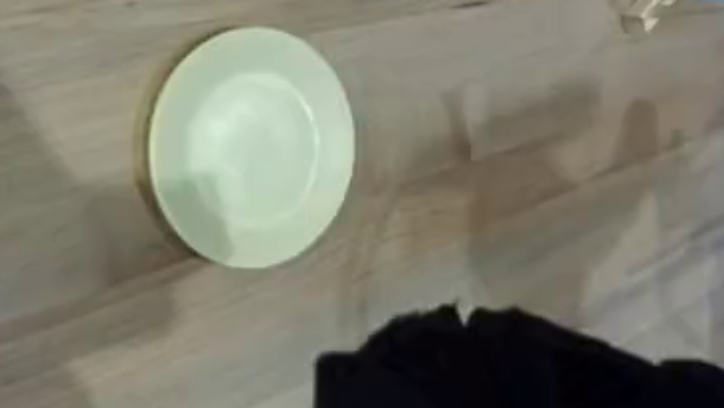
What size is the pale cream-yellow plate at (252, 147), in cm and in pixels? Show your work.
Actual span ≈ 11.4 cm
Opposite edges: (247, 26), (247, 268)
Apparent span = 268 − 26 = 242 px
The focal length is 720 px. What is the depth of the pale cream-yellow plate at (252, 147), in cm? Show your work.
Depth = focal length × actual span / apparent span = 720 × 11.4 / 242 = 33.9 cm
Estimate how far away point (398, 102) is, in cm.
40.2
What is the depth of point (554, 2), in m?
0.46
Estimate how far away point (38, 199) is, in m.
0.30
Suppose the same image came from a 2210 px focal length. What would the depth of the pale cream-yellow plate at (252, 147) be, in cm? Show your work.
Depth = focal length × actual span / apparent span = 2210 × 11.4 / 242 = 104.1 cm
